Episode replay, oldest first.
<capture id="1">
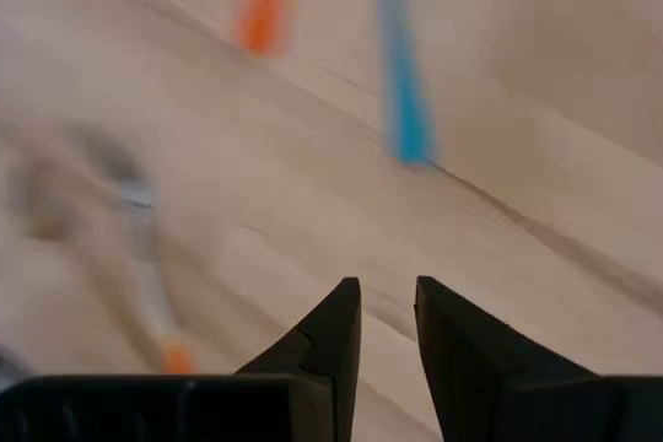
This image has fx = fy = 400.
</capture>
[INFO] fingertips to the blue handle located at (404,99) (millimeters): 113
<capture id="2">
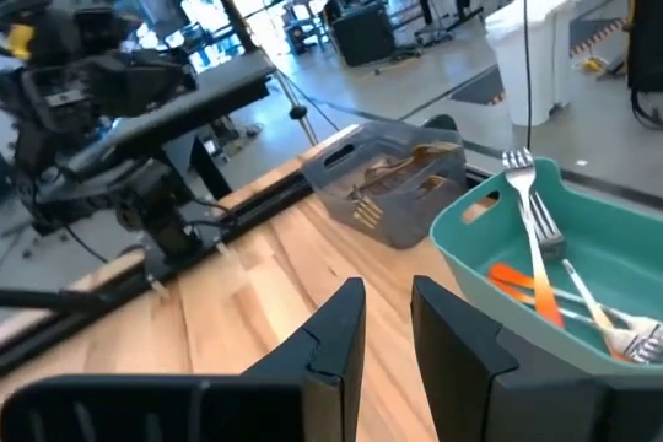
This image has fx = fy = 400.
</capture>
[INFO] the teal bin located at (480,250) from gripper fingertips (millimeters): 293
